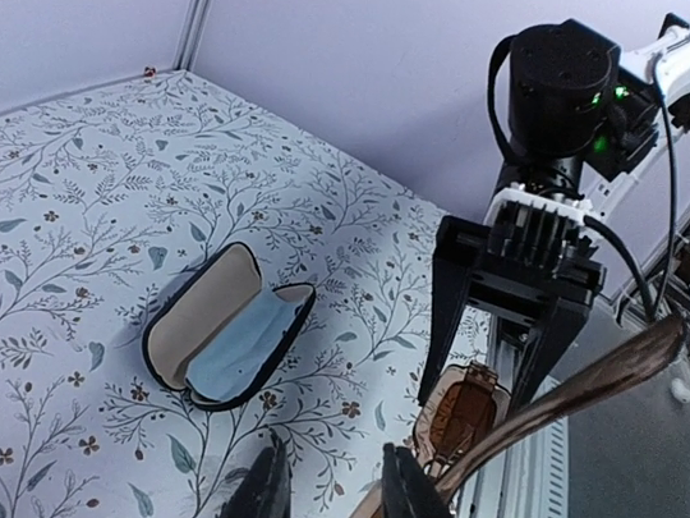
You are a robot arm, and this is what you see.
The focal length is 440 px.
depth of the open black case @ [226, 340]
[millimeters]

About 342 mm

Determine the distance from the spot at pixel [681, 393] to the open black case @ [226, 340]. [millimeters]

About 773 mm

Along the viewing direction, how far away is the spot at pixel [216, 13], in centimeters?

About 77 cm

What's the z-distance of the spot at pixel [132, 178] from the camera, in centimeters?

About 47 cm

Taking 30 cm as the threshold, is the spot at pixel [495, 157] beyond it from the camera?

Yes

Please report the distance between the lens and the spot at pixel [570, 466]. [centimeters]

About 40 cm

